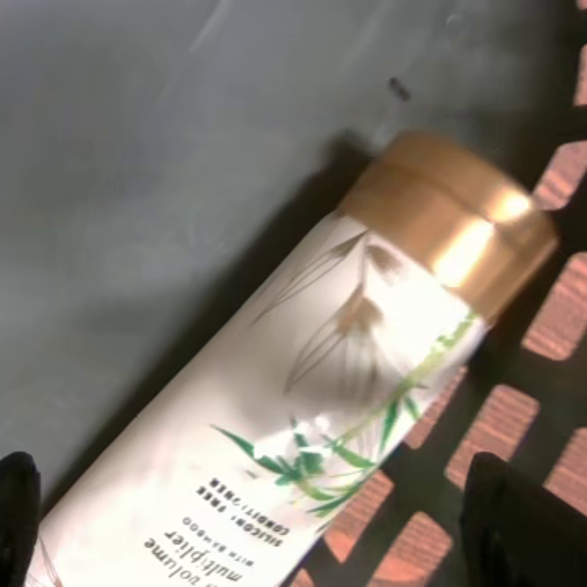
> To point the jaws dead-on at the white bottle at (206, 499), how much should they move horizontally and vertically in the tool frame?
left 9 mm; down 36 mm
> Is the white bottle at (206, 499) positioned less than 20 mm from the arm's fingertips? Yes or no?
no
